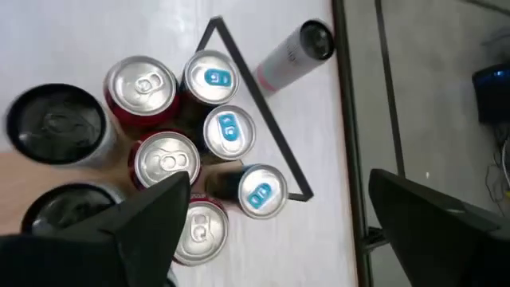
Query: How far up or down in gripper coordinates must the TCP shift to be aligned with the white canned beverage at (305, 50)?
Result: 0.049 m up
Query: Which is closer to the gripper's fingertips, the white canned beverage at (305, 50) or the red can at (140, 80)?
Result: the red can
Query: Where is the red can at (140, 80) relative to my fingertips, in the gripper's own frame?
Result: 0.109 m left, 0.026 m up and 0.133 m forward
